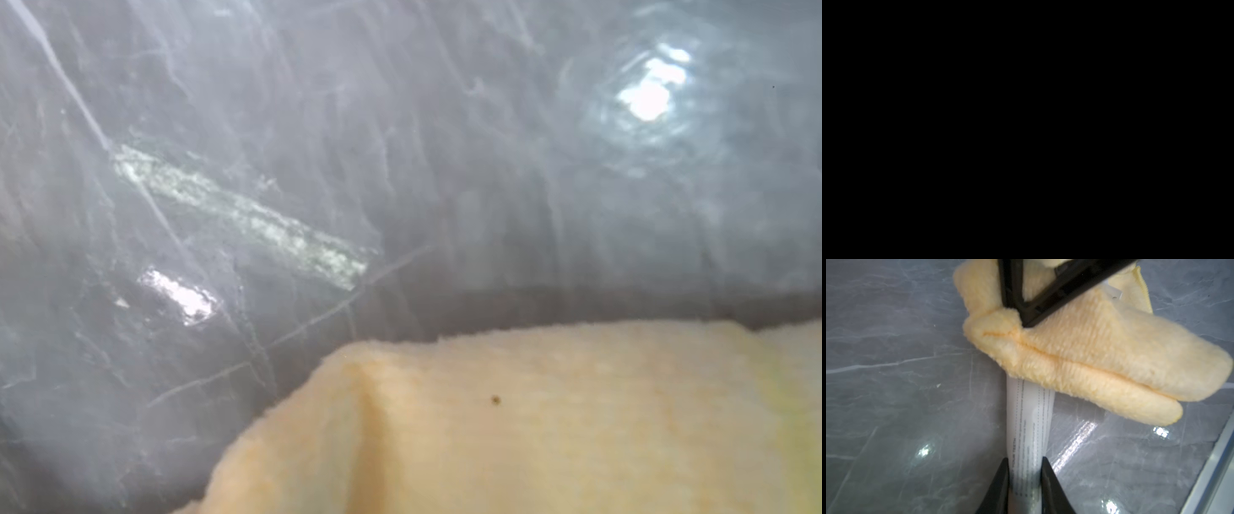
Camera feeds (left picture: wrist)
[request] By how much does the camera's distance to the spot at pixel (669,223) exceed its distance to the spot at pixel (312,492)? Measure in centimeters. Number only.
[reply] 3.0
[request] Give the depth of the spot at pixel (396,3) relative to the camera. Measure in centimeters. Number only.
[reply] 10.4
[request] Depth to the spot at pixel (809,10), please. Measure in centimeters. Number only.
[reply] 9.9
[request] How far from the spot at pixel (669,223) is the spot at pixel (809,10)? Measure in centimeters. Number only.
[reply] 3.2
